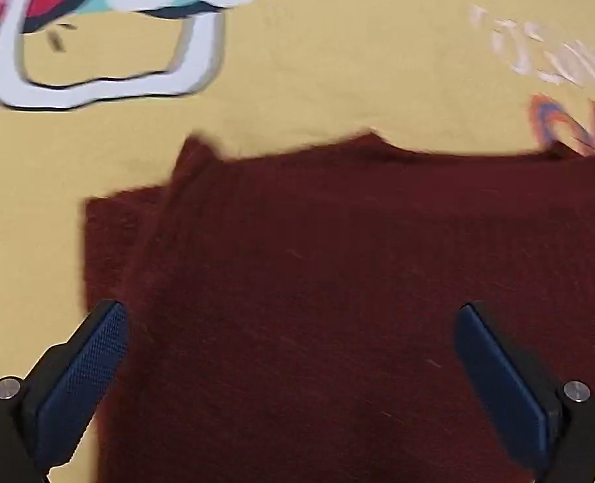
<question>Which one is more distant from the lens: point column 259, row 288 or point column 158, row 464?</question>
<answer>point column 259, row 288</answer>
<question>How far away from the viewer does point column 109, row 463 sit? Use cm.</question>
<answer>17.1cm</answer>
<question>How far back from the lens is point column 353, row 429? Use cm.</question>
<answer>19.9cm</answer>
<question>How far is point column 353, row 429 located from point column 423, row 15? Use cm.</question>
<answer>39.7cm</answer>
<question>What is the depth separation between point column 95, row 329 and point column 423, row 15, the farther of the two? Use cm.</question>
<answer>27.5cm</answer>
<question>Depth estimate for point column 585, row 117, please. Use cm.</question>
<answer>33.5cm</answer>
